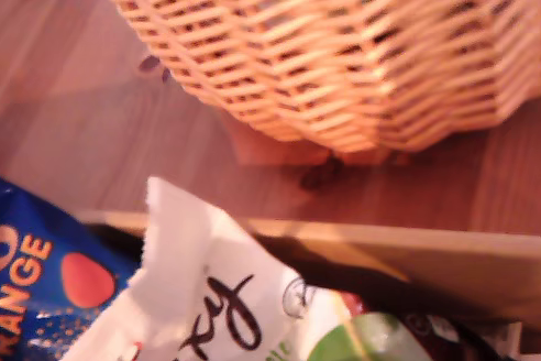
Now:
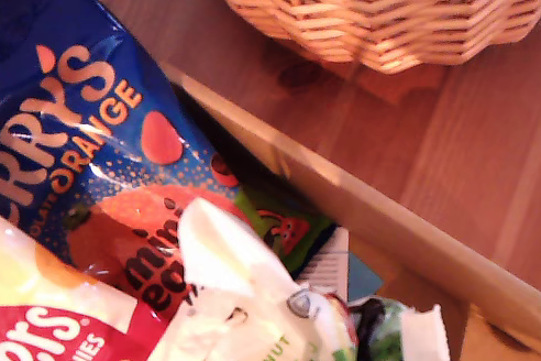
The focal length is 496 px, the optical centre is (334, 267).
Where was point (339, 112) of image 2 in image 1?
[368, 205]
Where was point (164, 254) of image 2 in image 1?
out of view
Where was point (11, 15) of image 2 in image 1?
out of view
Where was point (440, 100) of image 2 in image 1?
[483, 171]
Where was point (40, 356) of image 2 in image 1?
out of view
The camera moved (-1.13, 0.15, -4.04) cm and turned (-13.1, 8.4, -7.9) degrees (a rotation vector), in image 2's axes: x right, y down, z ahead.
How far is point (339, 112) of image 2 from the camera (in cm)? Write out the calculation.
In image 1: (368, 205)
Lens distortion: small
With the camera's turn undone = (368, 205) rotated by (13.1, -8.4, 7.9) degrees = (312, 85)
Shift in x = 312 - 339 = -27 px
Pixels from centre = 312 - 334 = -22 px
Depth = (focal length · move right - pixels from centre · move ahead) / shift = (496 · (-1.13) - (-22) · (-4.04)) / (-27) = (-560.48 - 88.88) / (-27) = -649.36 / (-27) = 24.1 cm
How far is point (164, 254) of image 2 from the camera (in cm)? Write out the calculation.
In image 1: out of view, so can't triangulate
Depth ≈ 18.1 cm
